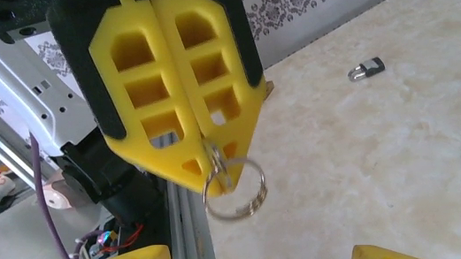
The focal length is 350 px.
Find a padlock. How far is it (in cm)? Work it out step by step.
Position in the image: (365, 69)
Endpoints: (349, 77), (383, 62)
Size in pixels = sqrt((383 - 349)**2 + (77 - 62)**2) = 37 px
Actual size ~ 5.1 cm
Distance from the camera = focal length * actual size / size in pixels = 350 * 5.1 / 37 = 48.2 cm
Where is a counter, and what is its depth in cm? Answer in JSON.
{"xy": [436, 138], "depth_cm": 35.4}
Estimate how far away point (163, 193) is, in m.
0.482
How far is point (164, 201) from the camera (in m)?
0.474
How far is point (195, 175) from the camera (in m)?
0.106
